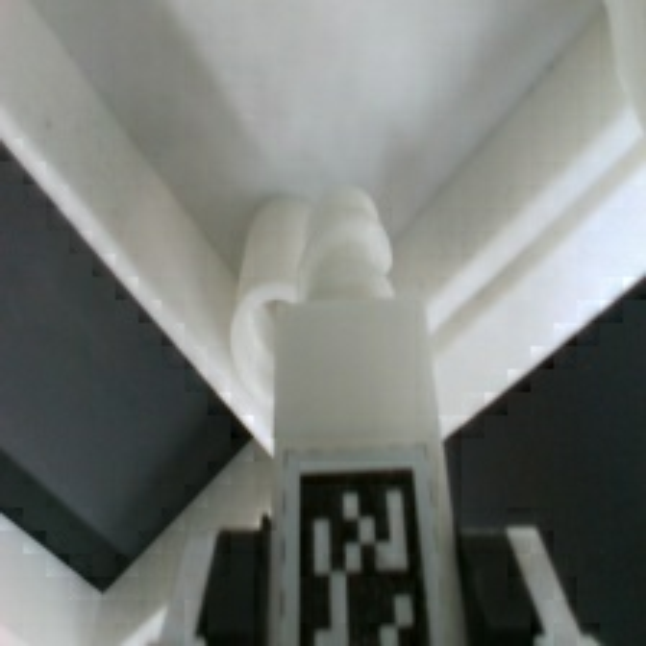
The 3D distance between pixel <595, 304> and pixel <157, 436> comes to 7.2 inches.
The camera depth at pixel <514, 263> is 5.1 inches.
Pixel <10, 457> and pixel <125, 258> are 5.9 inches apart.
The camera is separated from pixel <157, 436> by 8.5 inches.
